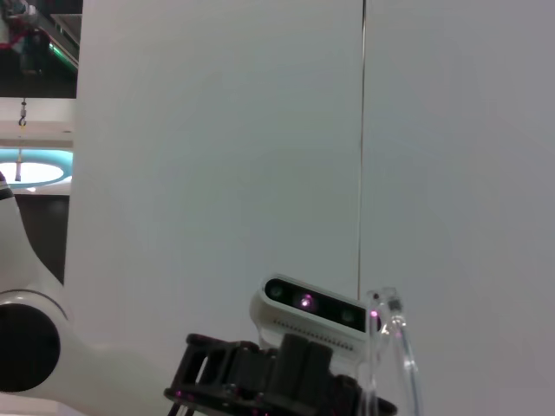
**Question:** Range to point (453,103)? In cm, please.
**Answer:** Around 70.8 centimetres

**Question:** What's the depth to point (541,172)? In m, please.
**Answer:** Around 0.691 metres

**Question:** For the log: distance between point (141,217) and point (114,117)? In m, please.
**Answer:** Around 0.149 metres

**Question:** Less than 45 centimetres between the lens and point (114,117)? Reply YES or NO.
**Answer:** NO

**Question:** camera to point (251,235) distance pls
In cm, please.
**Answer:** Around 71.8 centimetres

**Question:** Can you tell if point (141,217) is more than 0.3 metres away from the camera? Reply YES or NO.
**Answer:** YES

